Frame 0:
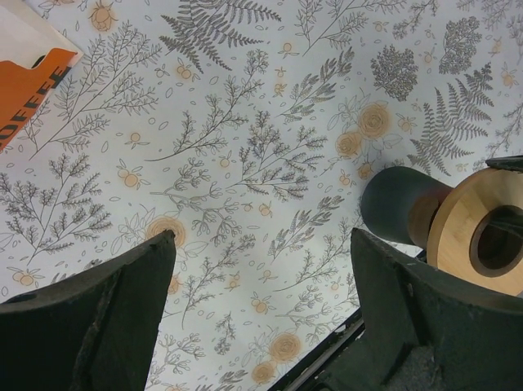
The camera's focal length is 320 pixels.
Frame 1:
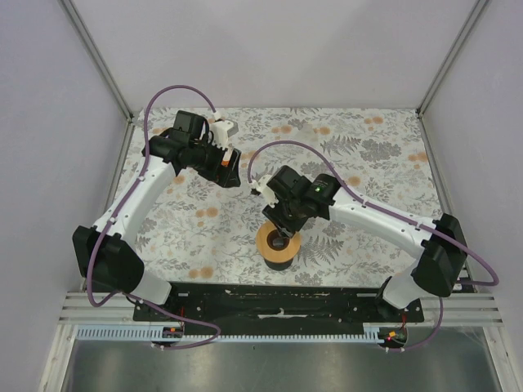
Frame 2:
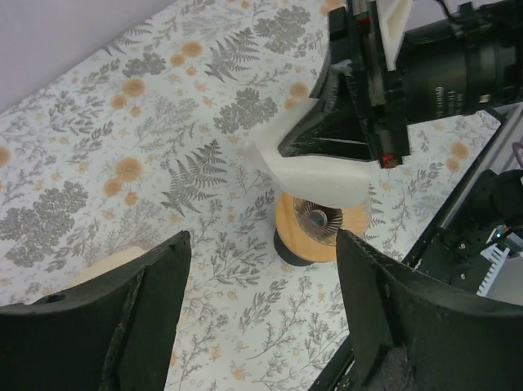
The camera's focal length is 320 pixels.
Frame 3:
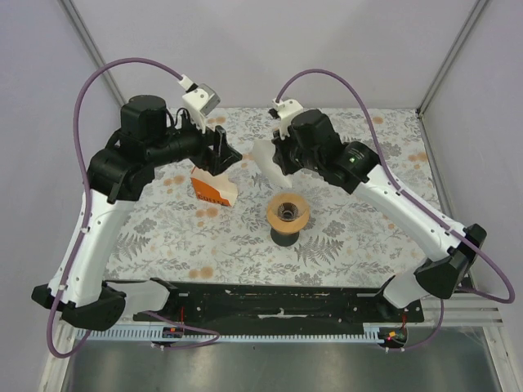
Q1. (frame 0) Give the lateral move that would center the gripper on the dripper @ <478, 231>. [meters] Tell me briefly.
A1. Best guess: 0.166 meters to the right.

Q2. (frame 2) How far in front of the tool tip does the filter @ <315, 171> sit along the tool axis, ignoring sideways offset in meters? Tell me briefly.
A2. About 0.099 meters.

